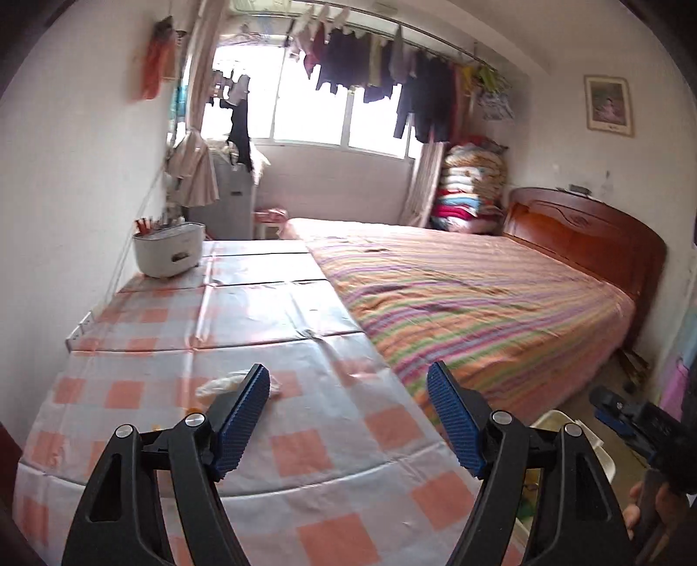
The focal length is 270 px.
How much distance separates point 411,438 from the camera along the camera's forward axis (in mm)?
272

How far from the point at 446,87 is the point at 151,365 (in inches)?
115.03

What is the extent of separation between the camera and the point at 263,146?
2.23 meters

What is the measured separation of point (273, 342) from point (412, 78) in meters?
2.58

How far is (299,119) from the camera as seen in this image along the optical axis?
2254 millimetres

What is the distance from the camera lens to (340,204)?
108.23 inches

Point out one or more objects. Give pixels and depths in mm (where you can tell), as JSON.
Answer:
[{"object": "wooden headboard", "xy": [584, 231]}, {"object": "striped cover", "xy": [479, 296], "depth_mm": 699}, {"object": "crumpled white tissue", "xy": [220, 385]}, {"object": "pink-checked tablecloth", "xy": [305, 453], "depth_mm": 243}]

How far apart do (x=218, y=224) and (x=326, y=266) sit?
60.83 inches

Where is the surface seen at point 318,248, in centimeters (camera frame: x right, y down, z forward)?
(-11.2, -17.9, 99.6)

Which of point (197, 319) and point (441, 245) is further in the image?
point (441, 245)

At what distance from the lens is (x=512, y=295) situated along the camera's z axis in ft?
2.48

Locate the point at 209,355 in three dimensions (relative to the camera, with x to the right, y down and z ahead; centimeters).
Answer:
(-21.2, 9.1, 36.2)

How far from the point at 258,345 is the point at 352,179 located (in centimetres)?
263.7

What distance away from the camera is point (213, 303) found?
1.670 ft

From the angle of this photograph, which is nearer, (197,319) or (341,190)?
(197,319)

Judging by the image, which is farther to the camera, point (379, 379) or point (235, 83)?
point (235, 83)

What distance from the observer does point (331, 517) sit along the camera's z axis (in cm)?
17.8

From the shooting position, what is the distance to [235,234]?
79.24 inches
